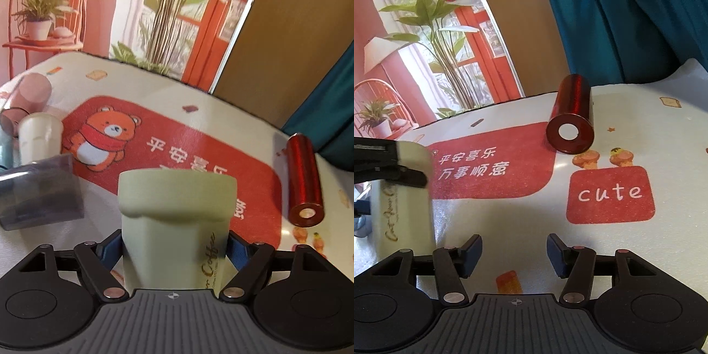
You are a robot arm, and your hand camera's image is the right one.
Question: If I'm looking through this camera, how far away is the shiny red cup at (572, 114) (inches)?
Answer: Maybe 9.2 in.

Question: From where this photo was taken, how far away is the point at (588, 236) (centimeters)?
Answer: 17.5 cm, roughly.

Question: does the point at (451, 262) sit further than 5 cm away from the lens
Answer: yes

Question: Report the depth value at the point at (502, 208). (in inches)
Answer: Approximately 9.2 in.

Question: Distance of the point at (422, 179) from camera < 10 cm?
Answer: no

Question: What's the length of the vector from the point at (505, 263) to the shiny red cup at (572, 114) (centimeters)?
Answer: Around 18.2 cm.

